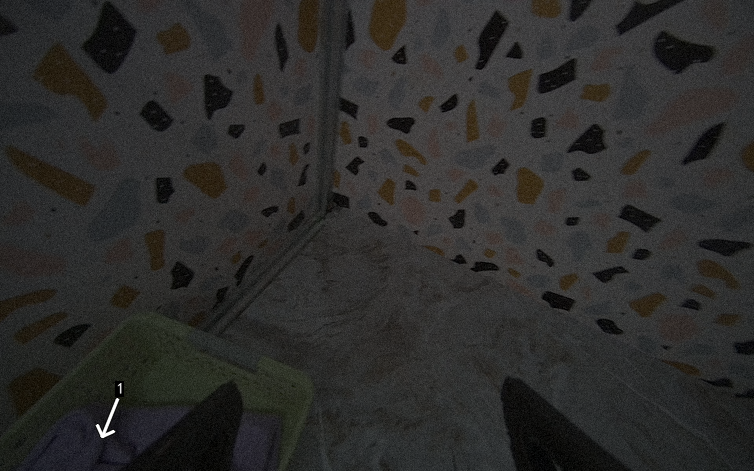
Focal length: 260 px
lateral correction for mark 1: Left by 246 mm.
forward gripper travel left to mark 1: 85 mm.
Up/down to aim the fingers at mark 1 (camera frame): Down.
